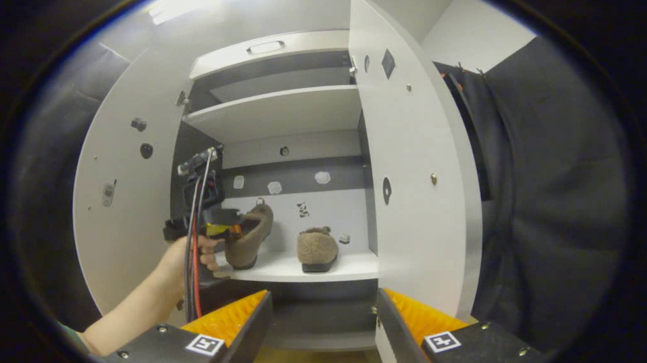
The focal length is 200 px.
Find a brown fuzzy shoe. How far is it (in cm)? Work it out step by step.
Pixel: (318, 249)
Edge pixels: (297, 249), (337, 249)
Size in pixels = 337 - 297 = 40 px
Real size ≈ 8.2 cm
Distance from the camera = focal length × real size / size in pixels = 200 × 8.2 / 40 = 41.0 cm
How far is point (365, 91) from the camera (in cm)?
31.7
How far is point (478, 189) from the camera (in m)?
0.097
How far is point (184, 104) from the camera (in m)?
0.399
